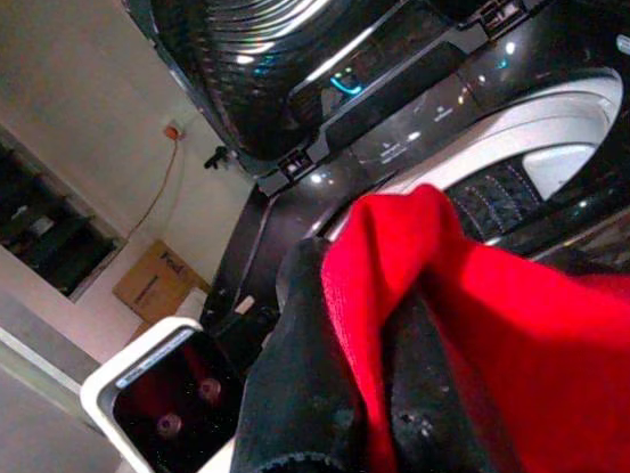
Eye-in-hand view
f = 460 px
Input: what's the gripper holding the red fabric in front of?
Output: an open top-load washing machine
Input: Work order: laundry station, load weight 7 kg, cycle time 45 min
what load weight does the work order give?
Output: The work order gives a load weight of 7 kg.
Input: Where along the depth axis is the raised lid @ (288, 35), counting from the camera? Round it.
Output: 65cm
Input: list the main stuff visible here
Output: red cloth, black gripper fingers, washing machine with open lid, white-rimmed container, cardboard box, cord on wall
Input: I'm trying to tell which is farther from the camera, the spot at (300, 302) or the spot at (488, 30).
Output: The spot at (488, 30)
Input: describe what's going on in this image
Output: A wrist camera view of dark gripper fingers holding a red cloth by an open black top-load washer, with a white-rimmed container and a cardboard box off to the left.
